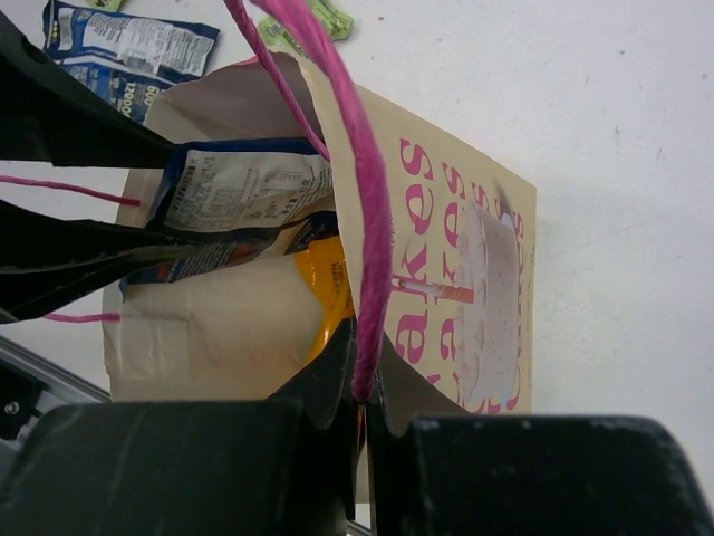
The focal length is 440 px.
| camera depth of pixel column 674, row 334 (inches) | 15 |
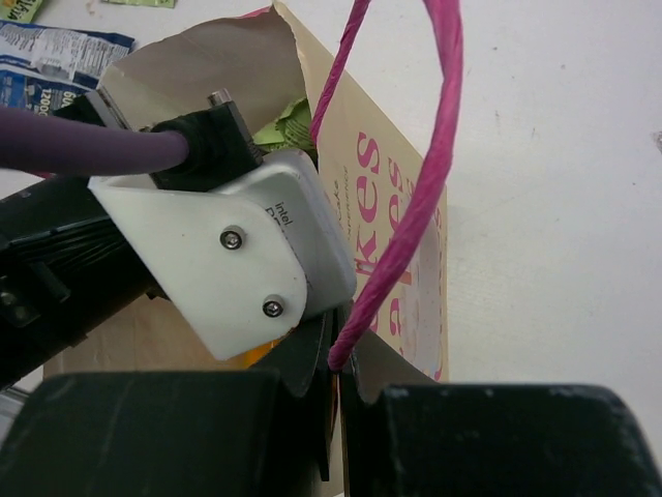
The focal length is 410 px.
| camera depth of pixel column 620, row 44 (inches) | 17 |
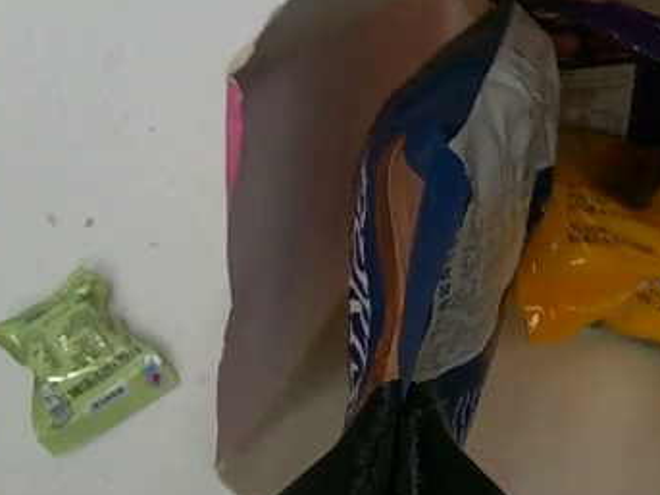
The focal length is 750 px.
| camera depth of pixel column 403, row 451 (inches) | 4 |
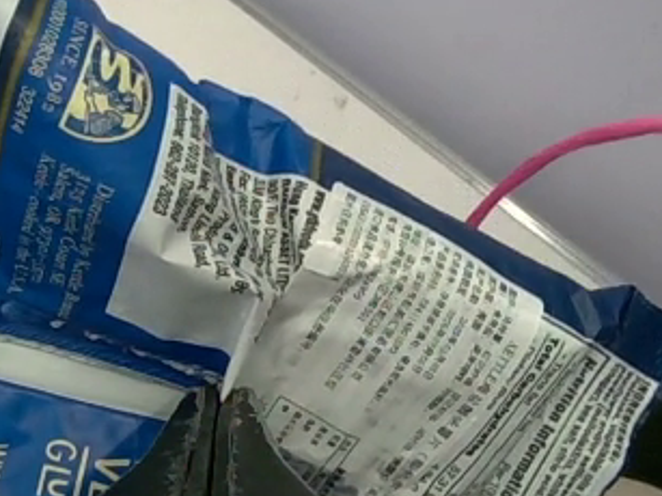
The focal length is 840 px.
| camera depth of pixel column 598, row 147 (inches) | 28 |
